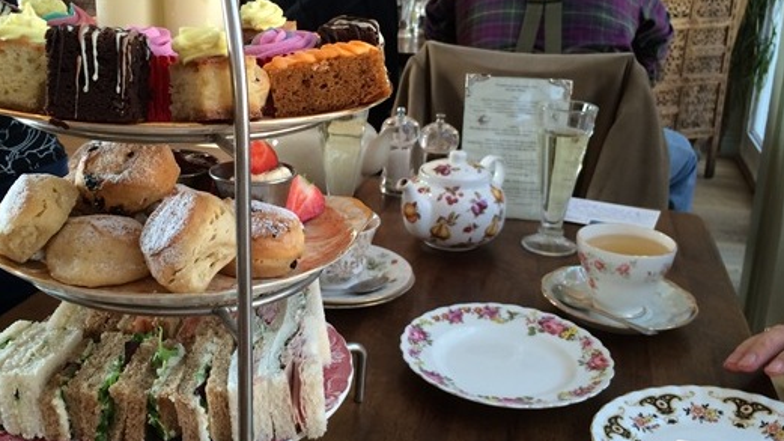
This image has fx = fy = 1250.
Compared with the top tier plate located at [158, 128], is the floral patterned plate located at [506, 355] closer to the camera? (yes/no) no
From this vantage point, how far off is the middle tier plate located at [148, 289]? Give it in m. 0.775 metres
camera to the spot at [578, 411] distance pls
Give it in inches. 36.8 inches
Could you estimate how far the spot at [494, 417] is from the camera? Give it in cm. 92.6 centimetres
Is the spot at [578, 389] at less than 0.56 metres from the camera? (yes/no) no
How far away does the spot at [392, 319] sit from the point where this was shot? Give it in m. 1.079 metres
